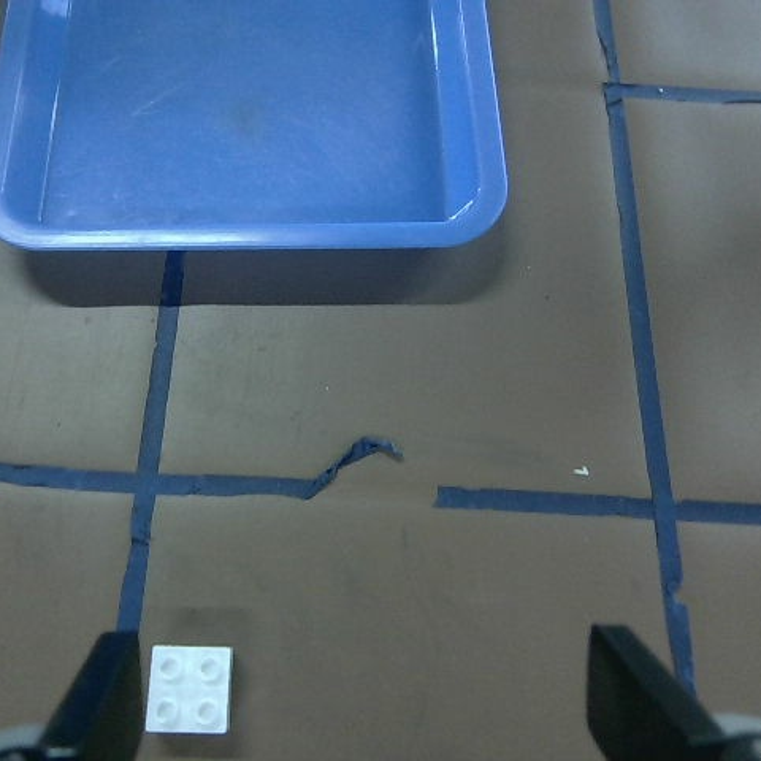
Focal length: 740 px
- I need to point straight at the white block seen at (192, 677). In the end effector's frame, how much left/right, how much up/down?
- Left: 5.8 centimeters, then down: 7.7 centimeters.
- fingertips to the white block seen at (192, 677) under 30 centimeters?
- Yep.
